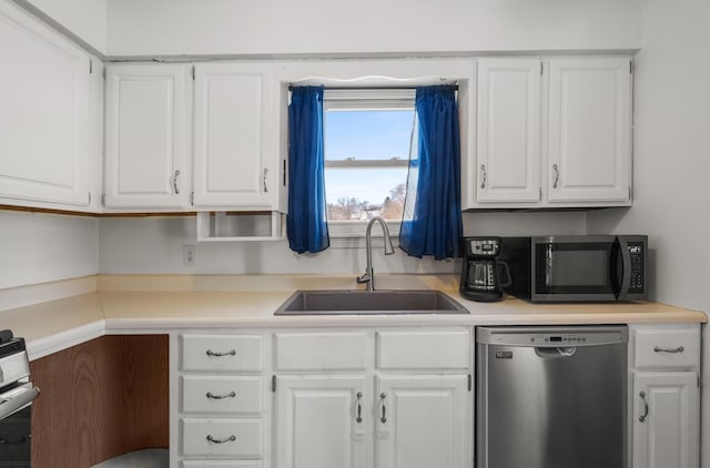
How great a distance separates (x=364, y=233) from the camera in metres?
2.05

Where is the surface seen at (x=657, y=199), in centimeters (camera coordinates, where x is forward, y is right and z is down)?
(162, 142, -16)

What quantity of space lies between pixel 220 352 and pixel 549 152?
70.9 inches

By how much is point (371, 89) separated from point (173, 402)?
1.87 m

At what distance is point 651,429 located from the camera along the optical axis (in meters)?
1.41

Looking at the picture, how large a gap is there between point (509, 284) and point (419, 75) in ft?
3.77

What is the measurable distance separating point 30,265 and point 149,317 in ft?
2.54

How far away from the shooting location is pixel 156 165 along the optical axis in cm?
174

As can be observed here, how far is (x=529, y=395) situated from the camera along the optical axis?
1.38 metres

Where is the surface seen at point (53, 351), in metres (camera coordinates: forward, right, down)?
(1.14, -0.99, 0.39)

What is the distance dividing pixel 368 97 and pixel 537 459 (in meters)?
1.98

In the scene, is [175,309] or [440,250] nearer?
[175,309]

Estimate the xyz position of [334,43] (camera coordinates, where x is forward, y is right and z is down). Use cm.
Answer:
(173, -10, -96)

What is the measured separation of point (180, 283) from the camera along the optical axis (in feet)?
6.63

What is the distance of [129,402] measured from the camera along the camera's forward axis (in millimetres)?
1783

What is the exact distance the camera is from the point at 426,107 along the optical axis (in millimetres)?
1953

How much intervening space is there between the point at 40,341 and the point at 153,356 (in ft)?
2.58

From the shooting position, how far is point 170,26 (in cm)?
174

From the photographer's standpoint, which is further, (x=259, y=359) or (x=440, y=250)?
(x=440, y=250)

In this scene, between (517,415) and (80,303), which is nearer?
(517,415)

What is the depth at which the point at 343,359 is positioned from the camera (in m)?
1.38
